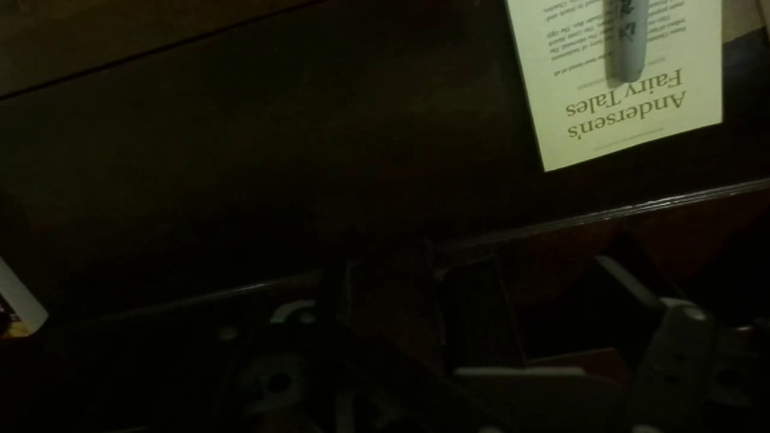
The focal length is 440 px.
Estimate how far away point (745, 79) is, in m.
0.332
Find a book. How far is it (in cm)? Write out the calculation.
Position in the image: (580, 90)
Opposite edges: (524, 85), (722, 85)
Apparent size = 722 - 524 = 198 px
Physical size: about 13.6 cm
Distance from the camera = focal length * physical size / apparent size = 440 * 13.6 / 198 = 30.2 cm
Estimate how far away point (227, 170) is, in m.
0.384
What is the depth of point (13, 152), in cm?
38.0
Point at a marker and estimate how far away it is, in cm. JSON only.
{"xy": [627, 48], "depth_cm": 29.0}
